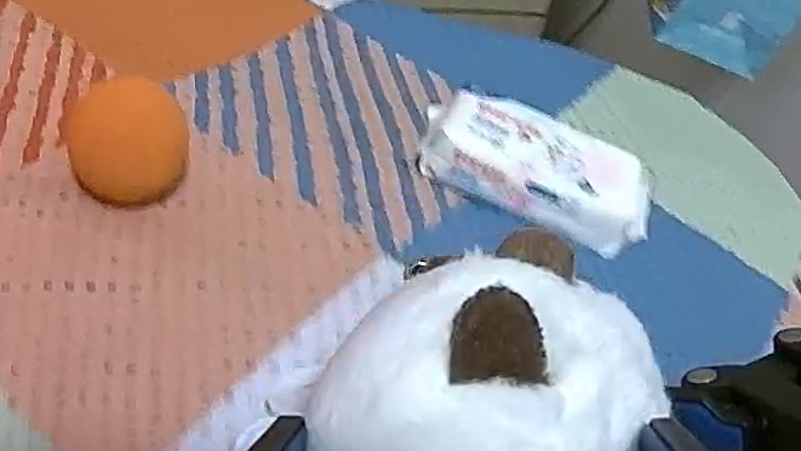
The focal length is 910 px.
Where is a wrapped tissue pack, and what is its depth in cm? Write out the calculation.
Location: (539, 171)
Endpoints: (430, 119), (648, 221)
Apparent size = sqrt((648 - 430)**2 + (221 - 119)**2) = 241 px
Actual size ~ 8.7 cm
Distance from the camera = focal length * actual size / apparent size = 910 * 8.7 / 241 = 32.9 cm
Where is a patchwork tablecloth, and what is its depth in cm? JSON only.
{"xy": [170, 317], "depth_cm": 25.2}
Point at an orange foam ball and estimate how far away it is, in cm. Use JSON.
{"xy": [127, 141], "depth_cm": 26.6}
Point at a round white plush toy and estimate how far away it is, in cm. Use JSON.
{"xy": [485, 438], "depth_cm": 13.9}
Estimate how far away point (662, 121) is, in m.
0.431
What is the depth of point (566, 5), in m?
1.209
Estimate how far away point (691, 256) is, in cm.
34.7
